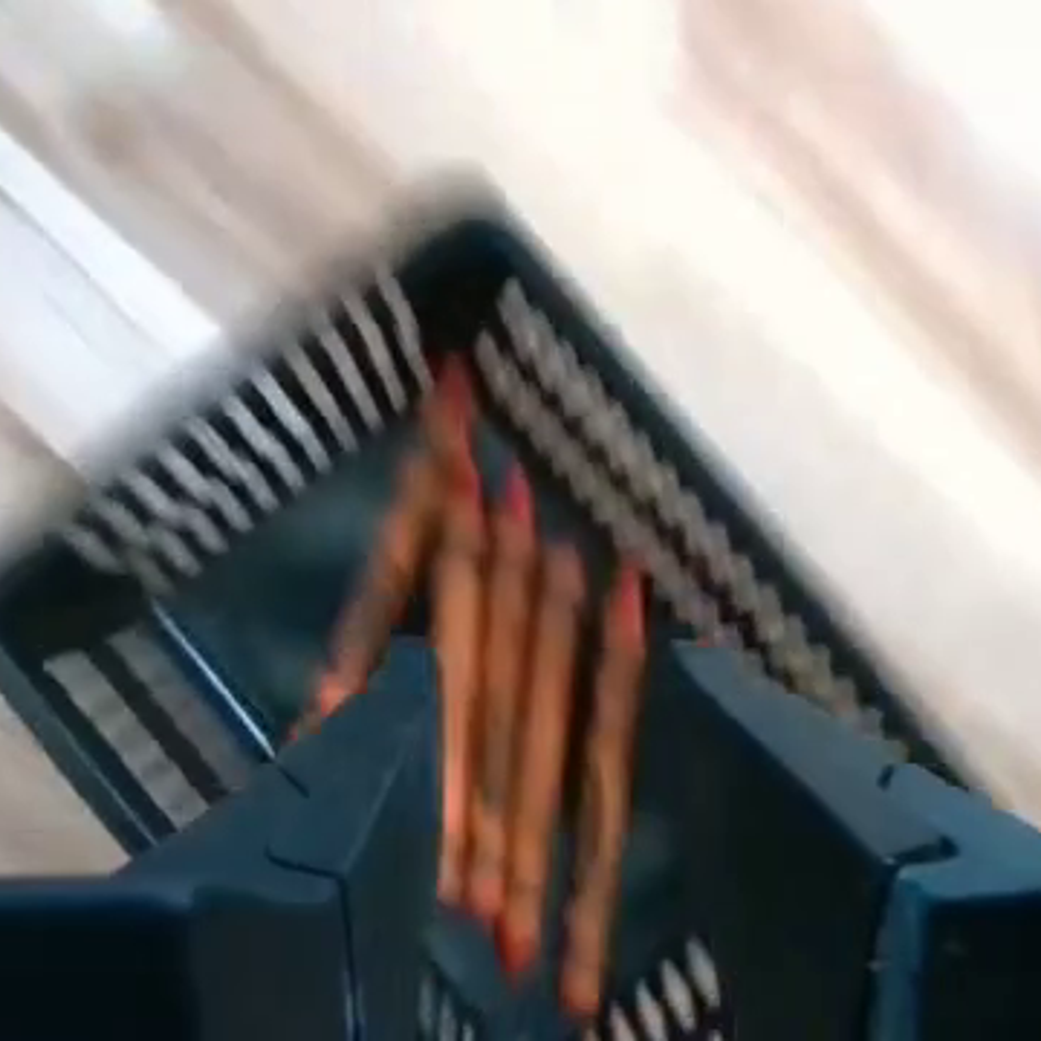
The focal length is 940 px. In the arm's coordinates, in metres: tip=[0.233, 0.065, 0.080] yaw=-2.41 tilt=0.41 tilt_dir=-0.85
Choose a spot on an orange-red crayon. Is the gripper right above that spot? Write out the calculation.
Orange-red crayon: pixel (559, 608)
Spot straight below the gripper: (526, 629)
Offset right in the picture ≈ 0.008 m
Offset up in the picture ≈ 0.004 m
Picture right, in the arm's axes = (cos(yaw), sin(yaw)) = (cos(-2.41), sin(-2.41)) = (-0.744, -0.668)
Picture up, in the arm's axes = (-sin(yaw), cos(yaw)) = (0.668, -0.744)
Move = offset right × picture right + offset up × picture up = 0.008 × (-0.744, -0.668) + 0.004 × (0.668, -0.744) = (-0.003, -0.008) m
Goal = tip + move = (0.233, 0.065) + (-0.003, -0.008) = (0.230, 0.057) m
Length of the move = √((-0.003)² + (-0.008)²) = 0.009 m
Lined up (within 0.02 m)? 0.009 < 0.02, so yes
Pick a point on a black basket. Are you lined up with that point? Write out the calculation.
Black basket: pixel (148, 623)
Spot straight below the gripper: (526, 629)
Offset right in the picture ≈ -0.078 m
Offset up in the picture ≈ 0.001 m
Picture right, in the arm's axes = (cos(yaw), sin(yaw)) = (cos(-2.41), sin(-2.41)) = (-0.744, -0.668)
Picture up, in the arm's axes = (-sin(yaw), cos(yaw)) = (0.668, -0.744)
Move = offset right × picture right + offset up × picture up = -0.078 × (-0.744, -0.668) + 0.001 × (0.668, -0.744) = (0.059, 0.051) m
Goal = tip + move = (0.233, 0.065) + (0.059, 0.051) = (0.292, 0.116) m
Length of the move = √(0.059² + 0.051²) = 0.078 m
Lined up (within 0.02 m)? 0.078 ≥ 0.02, so no
